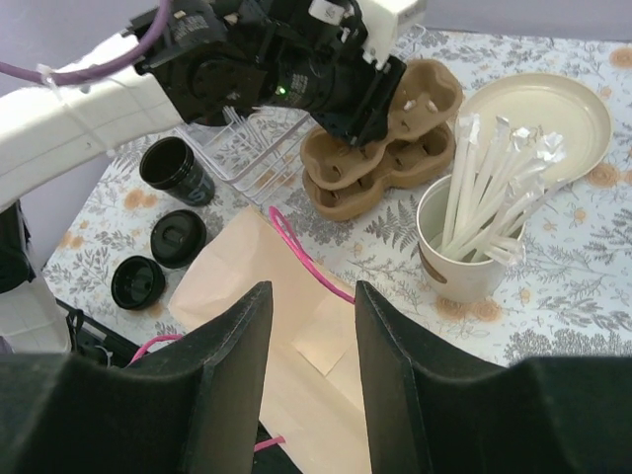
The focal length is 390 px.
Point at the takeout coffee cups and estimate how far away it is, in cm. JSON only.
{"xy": [184, 178], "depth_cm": 60.2}
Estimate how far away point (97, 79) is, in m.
0.262
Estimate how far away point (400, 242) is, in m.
0.560
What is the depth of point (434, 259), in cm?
40.2
